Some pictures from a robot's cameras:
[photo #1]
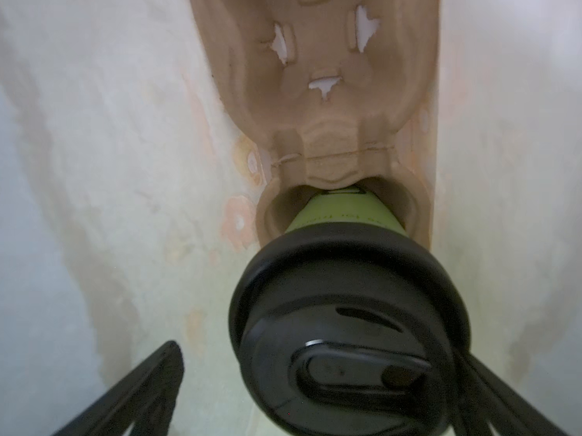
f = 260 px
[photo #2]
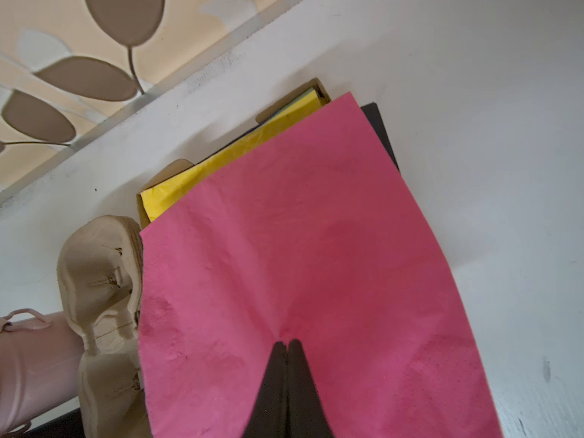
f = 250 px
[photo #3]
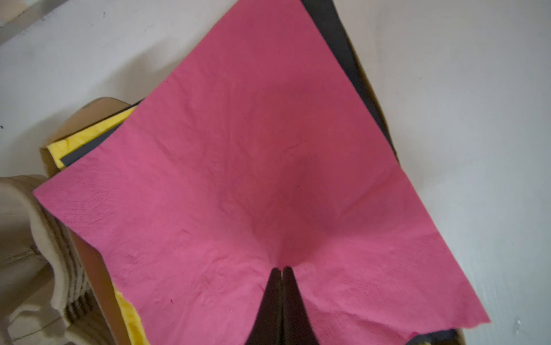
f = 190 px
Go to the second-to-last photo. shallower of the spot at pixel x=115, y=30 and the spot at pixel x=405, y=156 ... The spot at pixel x=405, y=156
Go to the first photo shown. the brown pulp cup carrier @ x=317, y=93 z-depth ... 14.4 cm
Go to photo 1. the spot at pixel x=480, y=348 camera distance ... 25.1 cm
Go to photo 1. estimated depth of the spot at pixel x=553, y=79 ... 14.6 cm
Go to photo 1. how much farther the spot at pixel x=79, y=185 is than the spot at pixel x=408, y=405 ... 12.9 cm
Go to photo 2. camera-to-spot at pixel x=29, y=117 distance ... 33.3 cm
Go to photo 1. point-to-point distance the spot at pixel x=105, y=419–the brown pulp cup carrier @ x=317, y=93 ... 14.6 cm
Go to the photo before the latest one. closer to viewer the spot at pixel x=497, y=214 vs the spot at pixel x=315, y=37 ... The spot at pixel x=497, y=214
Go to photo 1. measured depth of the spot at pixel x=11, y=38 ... 17.2 cm
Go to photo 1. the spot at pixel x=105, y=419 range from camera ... 6.7 cm
